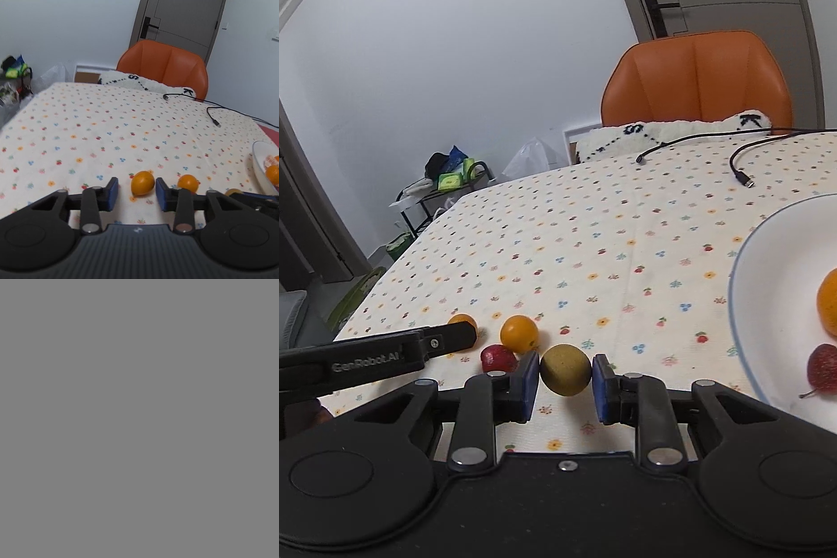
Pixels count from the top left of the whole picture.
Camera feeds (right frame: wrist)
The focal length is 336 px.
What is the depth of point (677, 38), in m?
0.663
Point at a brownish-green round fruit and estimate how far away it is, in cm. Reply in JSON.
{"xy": [565, 369], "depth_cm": 12.7}
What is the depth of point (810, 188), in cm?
25.1
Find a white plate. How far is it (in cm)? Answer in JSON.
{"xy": [778, 271], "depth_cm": 16.8}
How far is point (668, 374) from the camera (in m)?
0.170
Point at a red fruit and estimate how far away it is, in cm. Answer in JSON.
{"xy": [498, 358], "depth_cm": 19.3}
